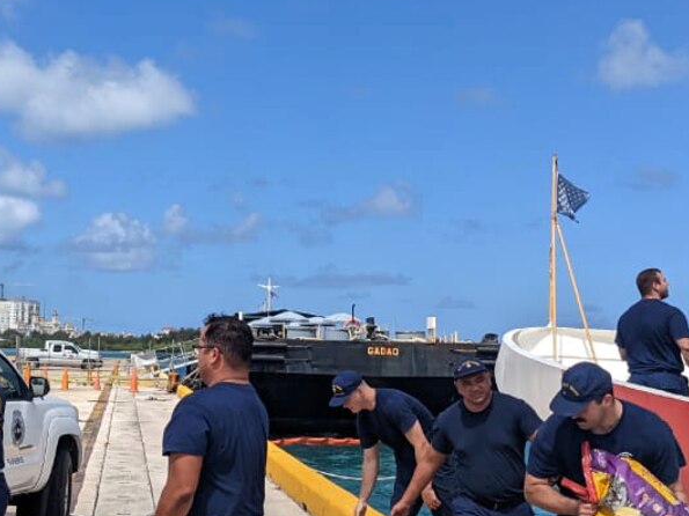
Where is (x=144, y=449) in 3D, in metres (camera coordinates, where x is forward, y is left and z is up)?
(18.71, 3.14, -3.00)

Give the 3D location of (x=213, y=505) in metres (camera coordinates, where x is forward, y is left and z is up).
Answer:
(4.12, 0.45, -0.85)

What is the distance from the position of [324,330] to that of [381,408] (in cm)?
2314

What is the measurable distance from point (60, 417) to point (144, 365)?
5614 cm

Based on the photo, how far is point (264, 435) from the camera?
432cm

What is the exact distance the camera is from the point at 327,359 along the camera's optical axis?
82.4 feet

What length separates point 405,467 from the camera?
296 inches

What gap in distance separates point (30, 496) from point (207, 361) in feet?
18.8

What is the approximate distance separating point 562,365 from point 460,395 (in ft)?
18.0

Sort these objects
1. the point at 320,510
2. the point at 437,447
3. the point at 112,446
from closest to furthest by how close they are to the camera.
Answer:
the point at 437,447, the point at 320,510, the point at 112,446

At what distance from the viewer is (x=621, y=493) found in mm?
4643

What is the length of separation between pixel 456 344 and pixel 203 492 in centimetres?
2245

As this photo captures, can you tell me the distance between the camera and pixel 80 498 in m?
12.6

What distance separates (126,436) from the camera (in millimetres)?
20962

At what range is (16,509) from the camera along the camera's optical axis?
31.5ft

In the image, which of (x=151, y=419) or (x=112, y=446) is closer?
(x=112, y=446)

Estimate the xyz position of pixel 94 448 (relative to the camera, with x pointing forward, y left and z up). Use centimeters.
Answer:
(1867, 393, -299)

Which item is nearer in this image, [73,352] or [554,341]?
[554,341]

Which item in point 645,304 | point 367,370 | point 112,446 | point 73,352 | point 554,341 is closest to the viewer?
point 645,304

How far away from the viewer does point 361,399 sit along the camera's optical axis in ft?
22.4

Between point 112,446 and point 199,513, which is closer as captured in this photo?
point 199,513

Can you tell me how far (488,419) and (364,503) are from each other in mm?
2046

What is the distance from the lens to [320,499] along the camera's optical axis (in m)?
11.1
